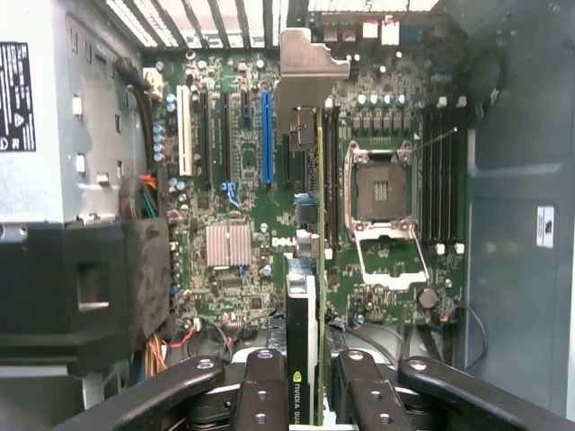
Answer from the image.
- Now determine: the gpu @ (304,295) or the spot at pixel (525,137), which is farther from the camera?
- The spot at pixel (525,137).
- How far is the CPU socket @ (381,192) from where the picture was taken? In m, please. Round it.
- 0.36 m.
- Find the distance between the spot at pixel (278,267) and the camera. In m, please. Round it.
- 0.37 m.
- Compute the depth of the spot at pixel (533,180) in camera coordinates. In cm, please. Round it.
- 27 cm.
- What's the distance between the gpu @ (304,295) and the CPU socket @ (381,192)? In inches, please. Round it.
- 10 in.
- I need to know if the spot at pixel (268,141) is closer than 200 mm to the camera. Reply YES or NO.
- NO.
